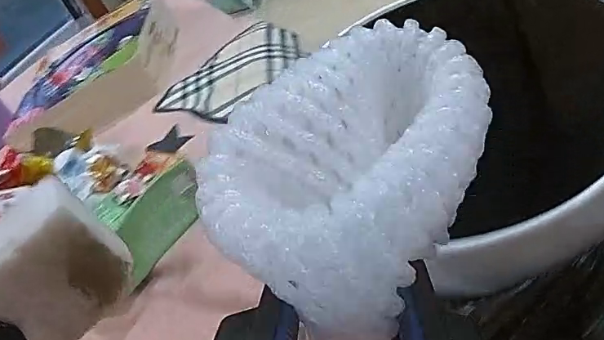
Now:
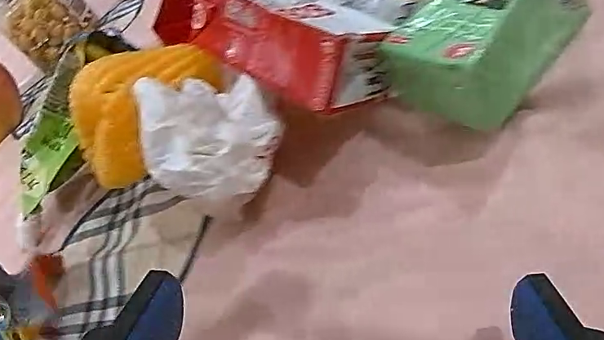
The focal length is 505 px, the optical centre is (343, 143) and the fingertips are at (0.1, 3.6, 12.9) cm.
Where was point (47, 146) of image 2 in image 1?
out of view
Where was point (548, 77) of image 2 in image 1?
[166, 254]
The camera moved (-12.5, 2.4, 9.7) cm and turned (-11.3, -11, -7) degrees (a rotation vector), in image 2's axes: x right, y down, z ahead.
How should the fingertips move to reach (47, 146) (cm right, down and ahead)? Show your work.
Same point in image 1: out of view, so can't triangulate
Depth by eye ≈ 26.2 cm
Right of the camera ≈ -17.5 cm
Down from the camera ≈ 0.2 cm
Offset = (right, down, depth) − fingertips = (-17.5, 0.2, 26.2) − (0.1, 3.6, 12.9) = (-17.6, -3.4, 13.3) cm
Between the fingers? no
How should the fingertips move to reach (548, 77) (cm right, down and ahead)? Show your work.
Same point in image 1: (166, 254)
Lens distortion: too large to triangulate
Depth by eye ≈ 18.2 cm
Right of the camera ≈ 7.9 cm
Down from the camera ≈ -2.6 cm
Offset = (right, down, depth) − fingertips = (7.9, -2.6, 18.2) − (0.1, 3.6, 12.9) = (7.8, -6.2, 5.3) cm
Between the fingers? no
